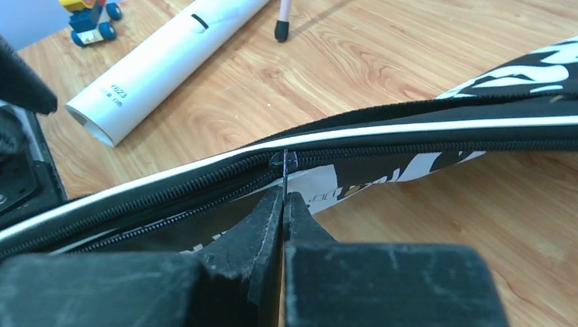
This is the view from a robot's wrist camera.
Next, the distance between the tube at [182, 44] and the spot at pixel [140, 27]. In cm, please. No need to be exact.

21

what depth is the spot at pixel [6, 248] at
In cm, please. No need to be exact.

14

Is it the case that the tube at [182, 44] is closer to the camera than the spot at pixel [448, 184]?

no

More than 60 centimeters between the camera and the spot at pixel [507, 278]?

no

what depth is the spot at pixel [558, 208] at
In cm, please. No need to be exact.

26

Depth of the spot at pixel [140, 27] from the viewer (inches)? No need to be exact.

22

